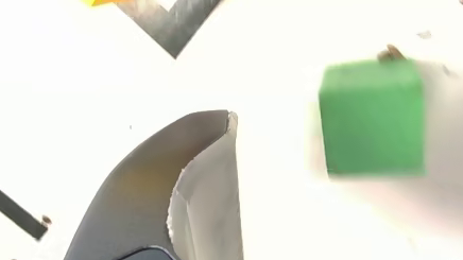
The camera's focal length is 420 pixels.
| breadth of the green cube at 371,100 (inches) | 1.6 |
